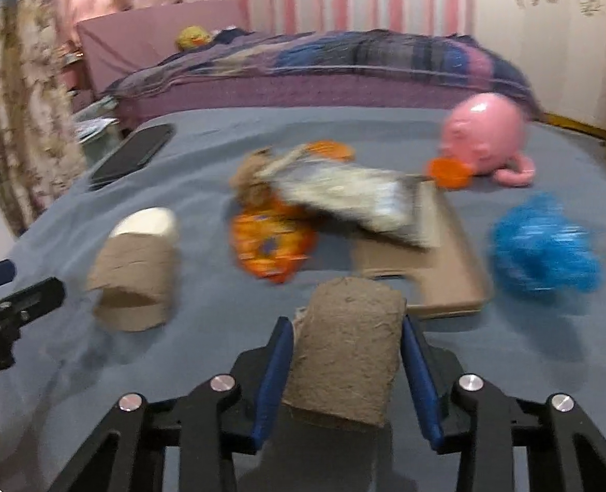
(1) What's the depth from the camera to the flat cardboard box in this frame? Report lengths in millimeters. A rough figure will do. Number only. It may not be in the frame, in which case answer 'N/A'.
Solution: 186
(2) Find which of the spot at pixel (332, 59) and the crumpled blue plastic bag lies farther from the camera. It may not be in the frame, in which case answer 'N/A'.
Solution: spot at pixel (332, 59)
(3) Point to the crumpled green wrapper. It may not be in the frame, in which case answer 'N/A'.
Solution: N/A
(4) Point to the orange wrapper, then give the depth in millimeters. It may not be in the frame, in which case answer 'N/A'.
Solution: (270, 242), 208 mm
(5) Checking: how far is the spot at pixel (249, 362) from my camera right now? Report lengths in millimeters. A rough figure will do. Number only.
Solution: 88
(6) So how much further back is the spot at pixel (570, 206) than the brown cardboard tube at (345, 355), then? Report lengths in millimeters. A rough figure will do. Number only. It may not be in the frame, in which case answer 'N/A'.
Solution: 112
